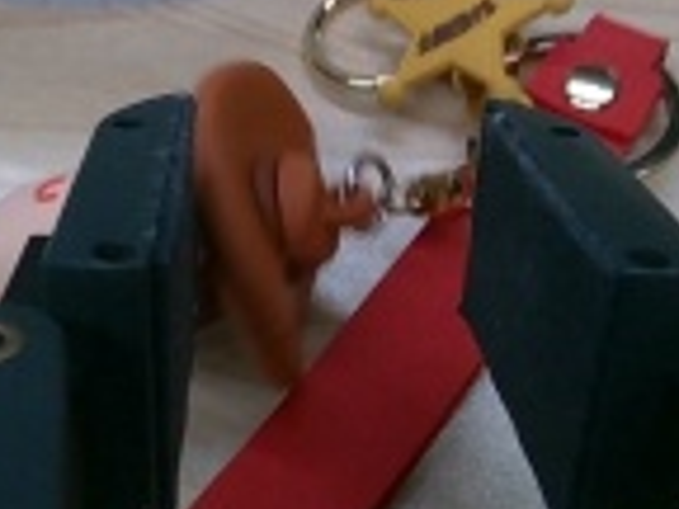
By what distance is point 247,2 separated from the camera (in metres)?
0.163

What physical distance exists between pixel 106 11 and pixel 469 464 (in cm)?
9.1

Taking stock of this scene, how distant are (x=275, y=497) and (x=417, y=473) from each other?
0.74 inches

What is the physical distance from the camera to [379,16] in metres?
0.157

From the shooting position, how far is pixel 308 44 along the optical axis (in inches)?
6.21

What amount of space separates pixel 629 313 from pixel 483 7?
84 millimetres

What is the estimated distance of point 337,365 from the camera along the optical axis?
0.129 metres

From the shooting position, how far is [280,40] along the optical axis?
0.160m

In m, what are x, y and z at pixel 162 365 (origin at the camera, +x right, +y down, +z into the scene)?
(-0.013, 0.008, 0.077)

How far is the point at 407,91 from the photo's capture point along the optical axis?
14.8cm

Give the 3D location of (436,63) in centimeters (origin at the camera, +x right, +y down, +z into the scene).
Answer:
(1.4, -2.7, 14.6)

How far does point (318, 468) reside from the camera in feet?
0.409

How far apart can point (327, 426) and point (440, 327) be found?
0.019 m

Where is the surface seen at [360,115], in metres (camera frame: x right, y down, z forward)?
(0.003, -0.021, 0.153)

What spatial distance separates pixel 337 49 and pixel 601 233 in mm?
87

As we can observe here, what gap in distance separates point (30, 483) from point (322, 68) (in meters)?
0.106

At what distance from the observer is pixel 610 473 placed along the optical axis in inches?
3.25

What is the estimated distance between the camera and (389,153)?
0.495 feet
